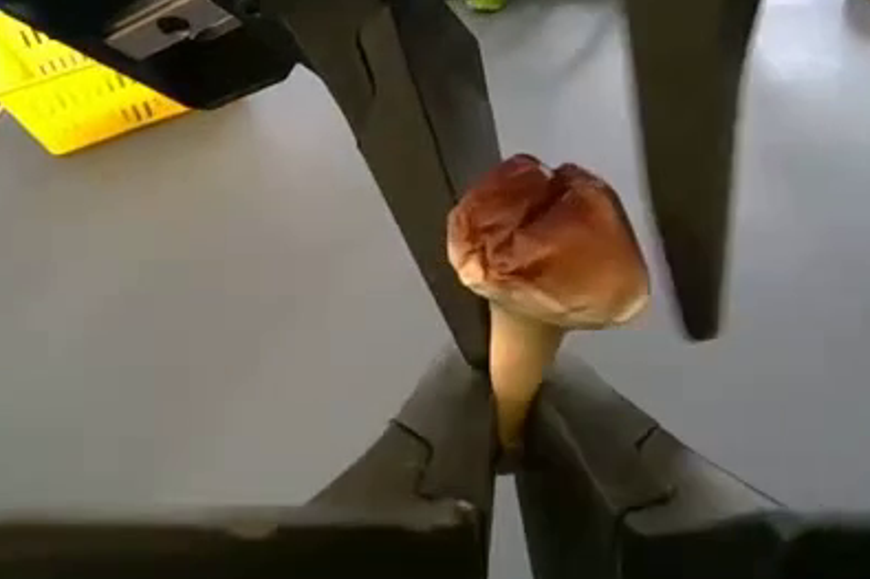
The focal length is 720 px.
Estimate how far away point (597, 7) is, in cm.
50.2
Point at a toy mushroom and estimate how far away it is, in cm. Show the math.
Pixel: (545, 252)
Edges: (489, 316), (648, 273)
Apparent size = √((648 - 489)² + (316 - 273)²) = 165 px
True size ≈ 2.0 cm
Distance from the camera = focal length · true size / apparent size = 720 · 2.0 / 165 = 8.7 cm
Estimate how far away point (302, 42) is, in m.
0.105
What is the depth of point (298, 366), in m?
0.309
